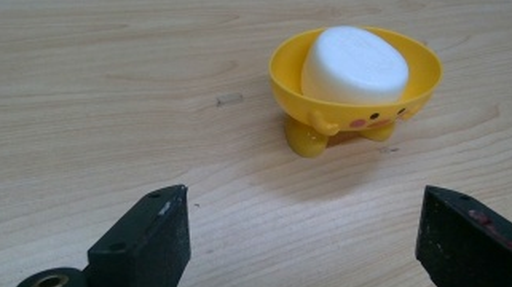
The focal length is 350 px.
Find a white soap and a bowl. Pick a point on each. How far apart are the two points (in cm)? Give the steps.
White soap: pixel (354, 72), depth ≈ 20.1 cm
Bowl: pixel (319, 118), depth ≈ 20.3 cm
Difference in the image plane ≈ 3.3 cm
Depth difference = 20.3 − 20.1 = 0.2 cm
Total distance = √(difference in the image plane² + depth difference²) = √(3.3² + 0.2²) = 3.3 cm
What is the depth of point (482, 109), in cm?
31.2
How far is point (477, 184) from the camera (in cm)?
26.1
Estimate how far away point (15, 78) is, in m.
0.230
